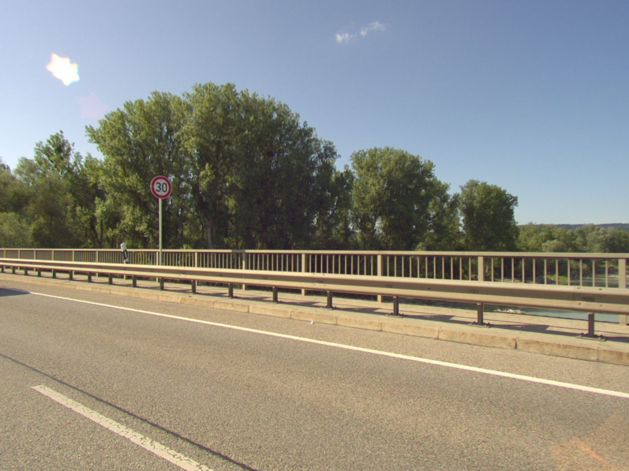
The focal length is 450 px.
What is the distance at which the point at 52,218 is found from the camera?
58.3 meters

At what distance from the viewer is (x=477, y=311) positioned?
7.76 m

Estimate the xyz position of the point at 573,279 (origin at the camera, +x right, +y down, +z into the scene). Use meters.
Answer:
(3.88, 0.64, 7.11)

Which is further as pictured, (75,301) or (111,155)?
(111,155)

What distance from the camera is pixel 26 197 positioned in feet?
188

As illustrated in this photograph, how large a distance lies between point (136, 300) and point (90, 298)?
155cm

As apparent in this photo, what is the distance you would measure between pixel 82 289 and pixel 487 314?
11.2 meters

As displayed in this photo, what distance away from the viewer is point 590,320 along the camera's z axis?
6.92m

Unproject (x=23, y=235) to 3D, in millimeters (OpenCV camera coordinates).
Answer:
(-31100, -6, 44964)

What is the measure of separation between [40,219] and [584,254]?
6812cm

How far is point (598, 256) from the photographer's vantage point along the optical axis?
6891 mm

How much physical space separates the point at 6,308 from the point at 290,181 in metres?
70.0

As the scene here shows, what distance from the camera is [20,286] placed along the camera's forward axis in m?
14.8

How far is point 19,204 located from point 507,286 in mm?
66494

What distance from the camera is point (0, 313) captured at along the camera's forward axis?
8989mm

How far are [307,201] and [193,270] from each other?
69264mm

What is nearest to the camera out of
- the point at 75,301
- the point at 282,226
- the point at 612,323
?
the point at 612,323

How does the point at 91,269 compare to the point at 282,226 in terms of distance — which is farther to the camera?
the point at 282,226

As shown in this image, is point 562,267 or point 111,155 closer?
point 562,267

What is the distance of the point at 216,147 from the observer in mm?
75976

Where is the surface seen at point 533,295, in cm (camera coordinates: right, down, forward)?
(281, 75, 606)

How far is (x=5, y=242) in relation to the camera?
42505mm

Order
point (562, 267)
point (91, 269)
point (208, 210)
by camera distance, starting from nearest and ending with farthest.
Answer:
point (562, 267), point (91, 269), point (208, 210)
